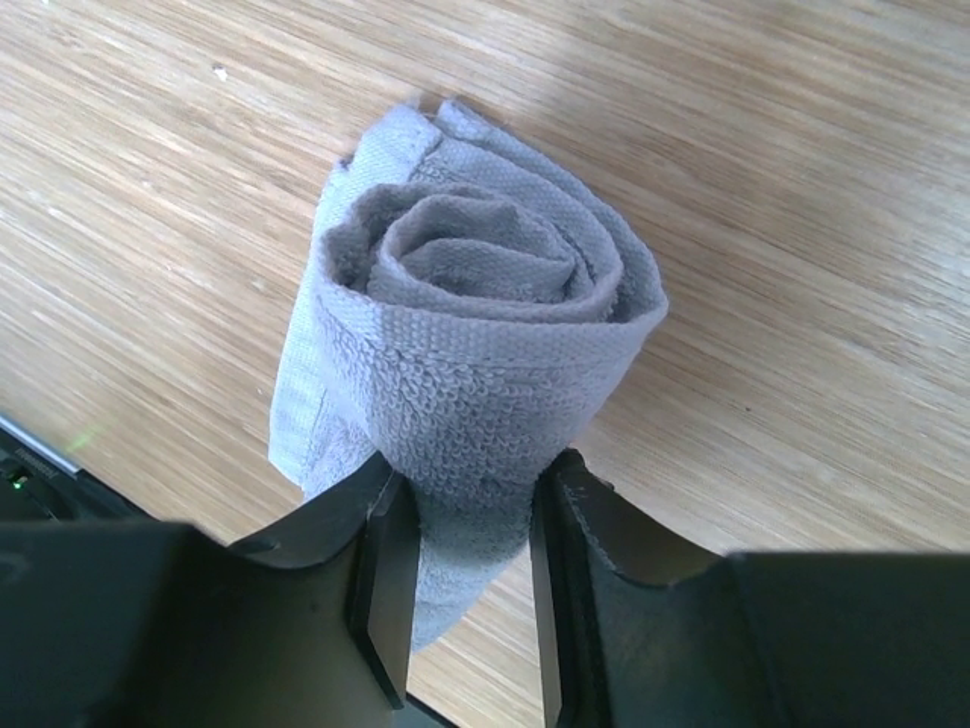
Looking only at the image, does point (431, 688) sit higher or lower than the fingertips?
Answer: Lower
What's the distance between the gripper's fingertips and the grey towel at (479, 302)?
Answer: About 0.062 m
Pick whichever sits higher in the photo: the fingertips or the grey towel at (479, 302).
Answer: The grey towel at (479, 302)
